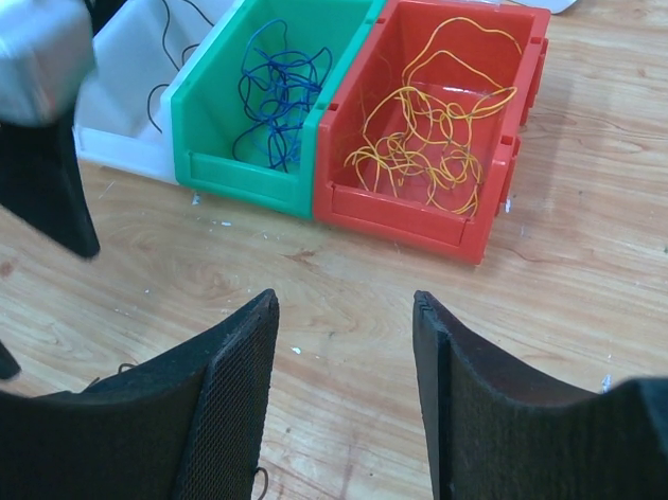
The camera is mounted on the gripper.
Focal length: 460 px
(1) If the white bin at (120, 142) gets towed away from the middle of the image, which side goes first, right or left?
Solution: Left
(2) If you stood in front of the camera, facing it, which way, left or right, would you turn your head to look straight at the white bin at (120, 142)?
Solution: Right
